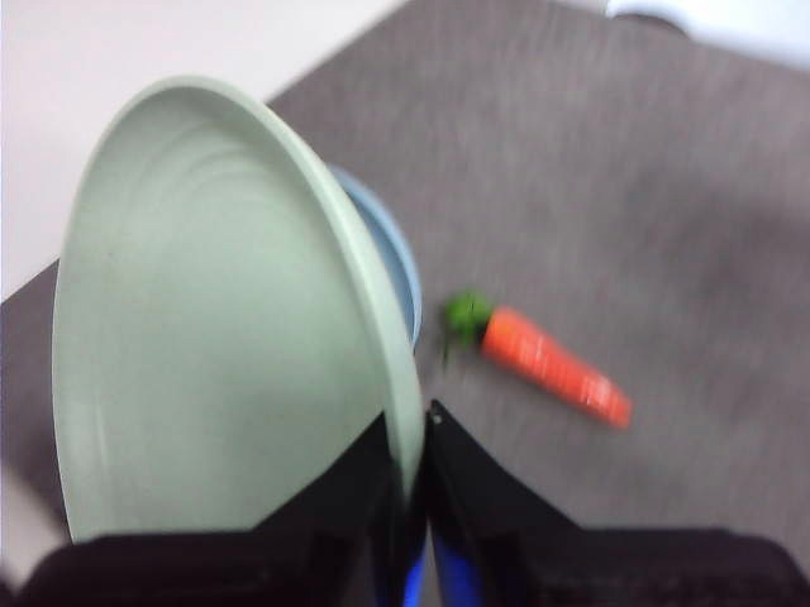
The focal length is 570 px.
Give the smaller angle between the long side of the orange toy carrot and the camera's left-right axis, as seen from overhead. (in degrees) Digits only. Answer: 35
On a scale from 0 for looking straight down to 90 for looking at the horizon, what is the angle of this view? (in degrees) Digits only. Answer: 35
